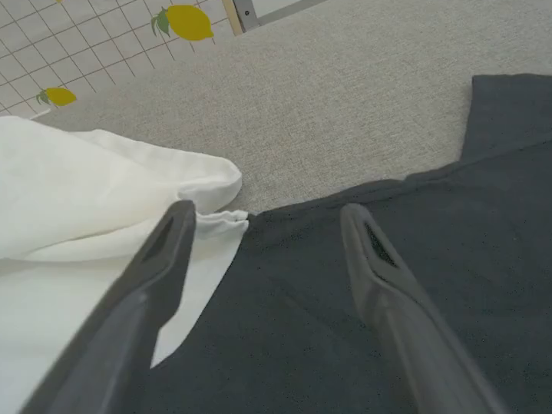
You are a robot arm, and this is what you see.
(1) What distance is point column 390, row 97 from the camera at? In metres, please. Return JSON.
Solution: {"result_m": 0.222}
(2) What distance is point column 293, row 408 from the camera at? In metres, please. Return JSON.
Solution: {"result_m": 0.141}
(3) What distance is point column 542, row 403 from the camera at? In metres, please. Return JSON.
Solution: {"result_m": 0.128}
